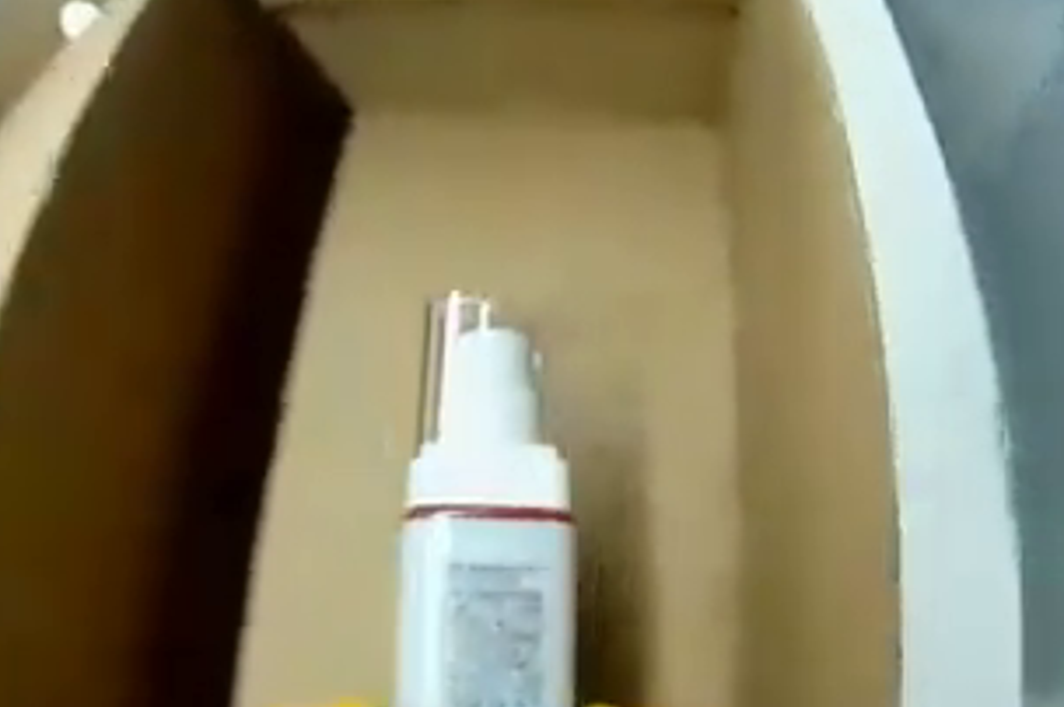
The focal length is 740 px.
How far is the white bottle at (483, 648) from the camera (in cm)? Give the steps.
Actual size ≈ 2.6 cm
Edges: (398, 645), (577, 652)
Size in the image = √((577 - 398)² + (652 - 645)²) = 179 px
Depth = focal length · actual size / size in the image = 740 · 2.6 / 179 = 10.7 cm
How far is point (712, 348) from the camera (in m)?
0.200
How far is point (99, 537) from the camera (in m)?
0.146
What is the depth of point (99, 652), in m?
0.142
